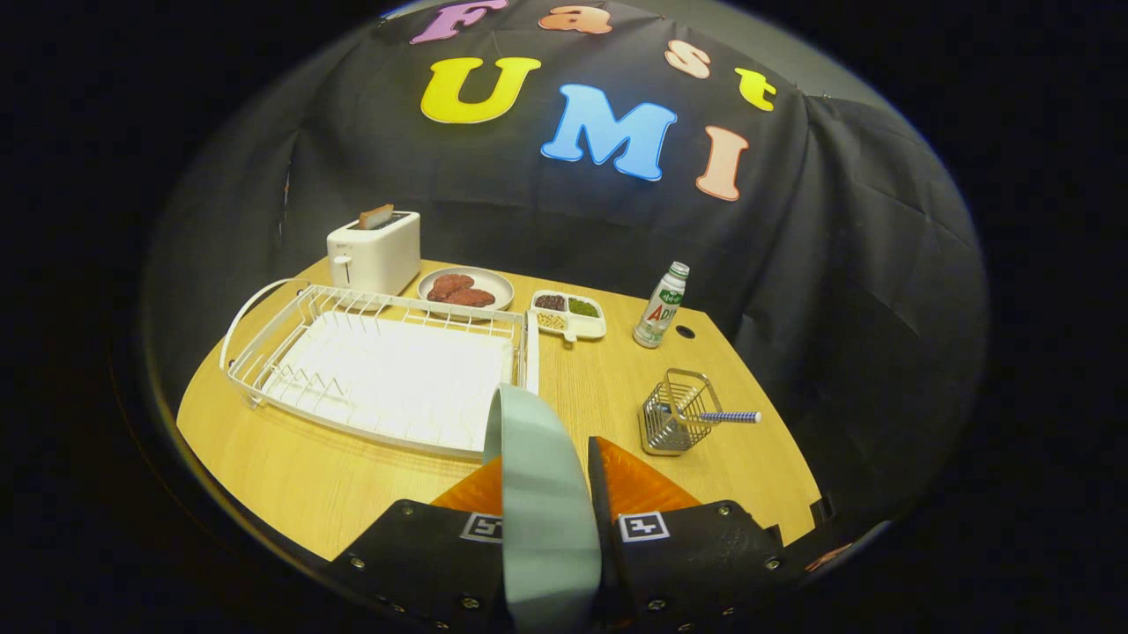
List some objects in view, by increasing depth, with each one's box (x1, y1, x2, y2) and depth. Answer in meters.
white dish rack: [219, 279, 538, 458], 0.344 m
bread slice: [357, 203, 393, 230], 0.392 m
white toaster: [327, 210, 421, 295], 0.396 m
white bottle: [634, 262, 689, 348], 0.499 m
reddish brown meat: [442, 288, 495, 307], 0.539 m
reddish brown meat: [427, 274, 474, 301], 0.539 m
white divided plate: [531, 290, 606, 339], 0.553 m
white divided plate: [417, 267, 515, 313], 0.614 m
colorful letter: [541, 84, 678, 181], 0.685 m
colorful letter: [696, 126, 749, 202], 0.732 m

